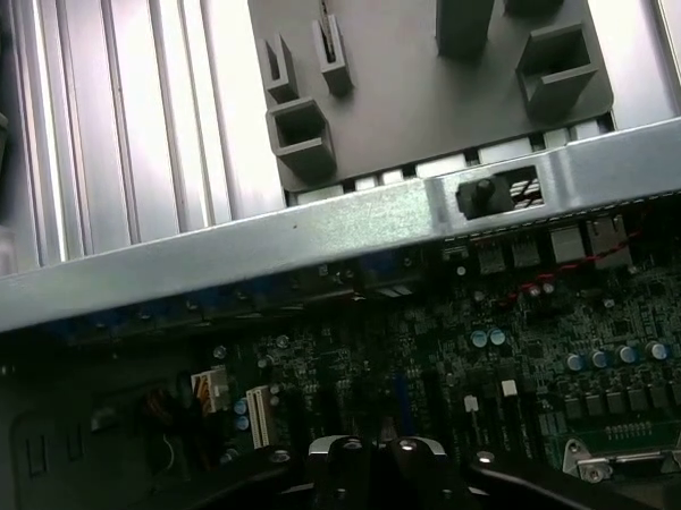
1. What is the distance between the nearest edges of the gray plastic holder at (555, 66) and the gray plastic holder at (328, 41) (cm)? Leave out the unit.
10.1
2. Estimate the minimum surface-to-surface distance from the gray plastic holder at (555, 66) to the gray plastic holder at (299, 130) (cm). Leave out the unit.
11.7
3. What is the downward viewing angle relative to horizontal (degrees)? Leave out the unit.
76
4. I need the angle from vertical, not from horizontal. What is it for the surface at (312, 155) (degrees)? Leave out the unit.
2
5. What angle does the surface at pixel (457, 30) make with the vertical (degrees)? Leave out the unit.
0
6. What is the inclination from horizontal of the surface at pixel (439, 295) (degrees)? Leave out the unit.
2
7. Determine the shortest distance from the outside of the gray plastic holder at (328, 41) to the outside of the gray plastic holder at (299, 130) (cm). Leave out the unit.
2.2
